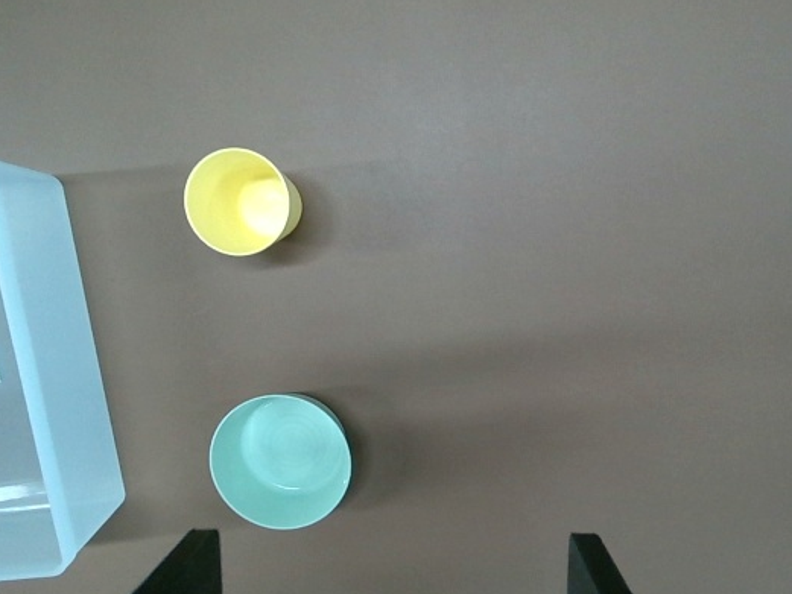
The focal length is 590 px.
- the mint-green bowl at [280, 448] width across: 11.9 cm
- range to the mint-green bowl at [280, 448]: 53.6 cm
